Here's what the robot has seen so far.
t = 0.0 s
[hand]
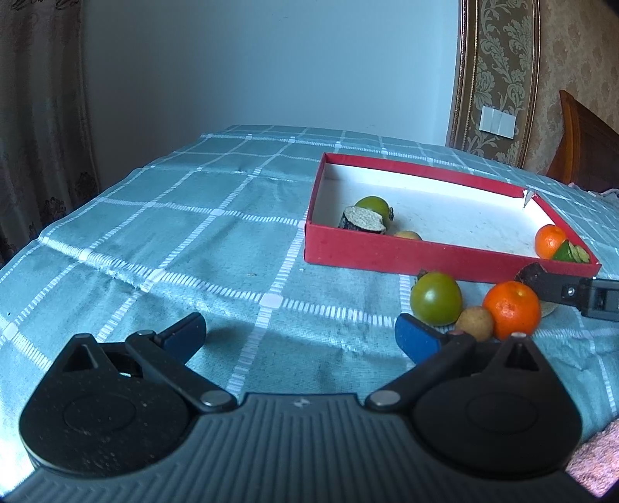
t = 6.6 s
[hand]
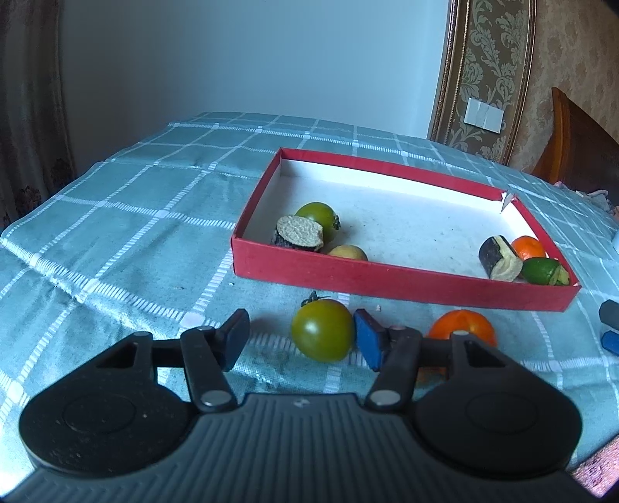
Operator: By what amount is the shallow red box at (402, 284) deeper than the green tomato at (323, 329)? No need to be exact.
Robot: 5 cm
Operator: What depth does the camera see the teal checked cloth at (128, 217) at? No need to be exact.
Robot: 25 cm
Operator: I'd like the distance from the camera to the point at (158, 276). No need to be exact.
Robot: 19 cm
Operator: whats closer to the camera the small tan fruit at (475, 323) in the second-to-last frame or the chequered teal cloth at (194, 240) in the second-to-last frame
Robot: the small tan fruit
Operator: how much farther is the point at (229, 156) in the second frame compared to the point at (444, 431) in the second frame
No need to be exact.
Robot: 33 cm
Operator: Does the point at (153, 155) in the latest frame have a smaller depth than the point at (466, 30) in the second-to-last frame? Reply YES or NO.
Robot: YES
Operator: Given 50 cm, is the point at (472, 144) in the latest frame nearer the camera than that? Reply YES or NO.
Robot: NO
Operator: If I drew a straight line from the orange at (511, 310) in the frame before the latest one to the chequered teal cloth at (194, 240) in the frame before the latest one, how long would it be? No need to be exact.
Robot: 24 cm
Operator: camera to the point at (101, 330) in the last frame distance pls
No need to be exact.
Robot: 14 cm
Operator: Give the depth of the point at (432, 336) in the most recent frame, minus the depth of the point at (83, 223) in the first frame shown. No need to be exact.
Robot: -11 cm
